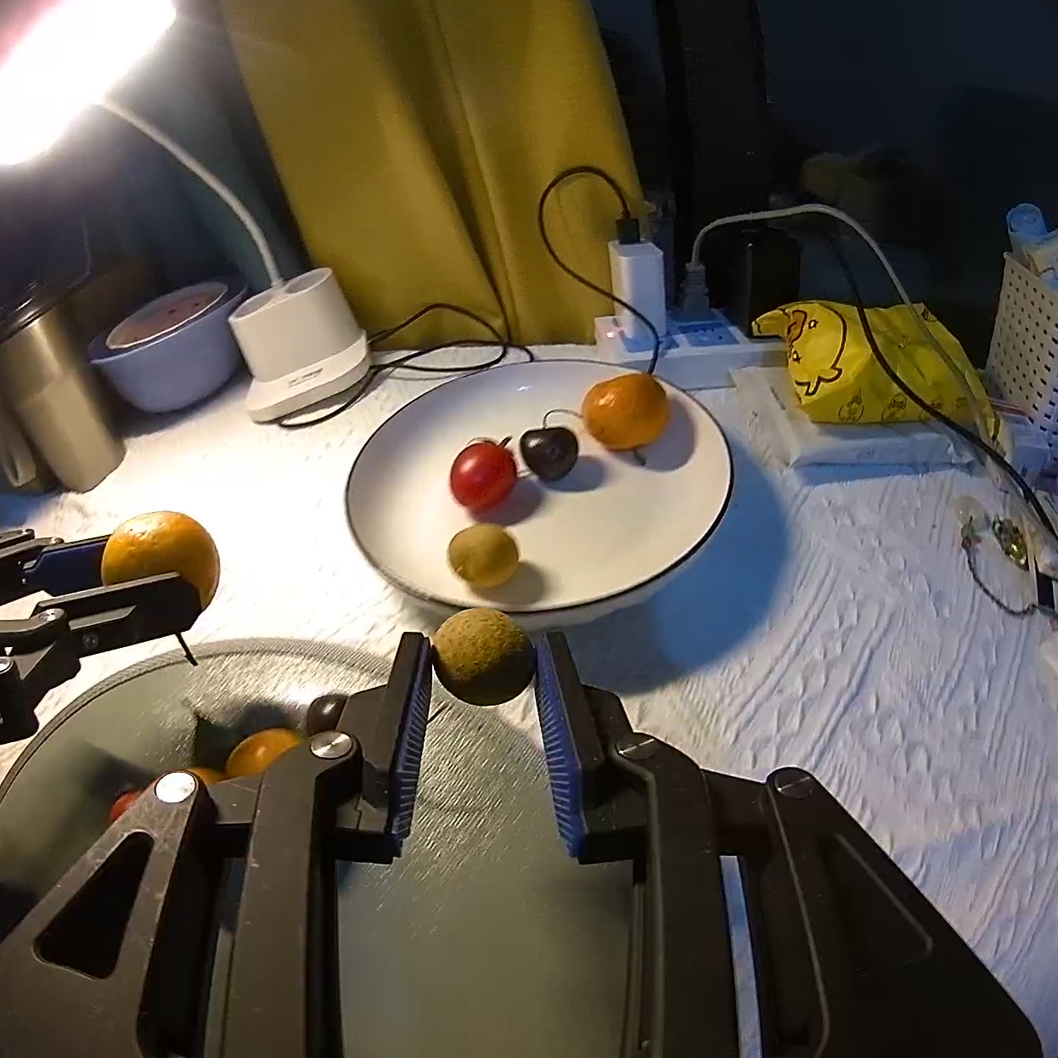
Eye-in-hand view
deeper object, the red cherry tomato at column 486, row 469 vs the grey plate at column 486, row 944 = red cherry tomato
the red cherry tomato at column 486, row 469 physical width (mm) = 32
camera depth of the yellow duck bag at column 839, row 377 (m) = 0.213
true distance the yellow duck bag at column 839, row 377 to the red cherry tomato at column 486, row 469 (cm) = 18.6
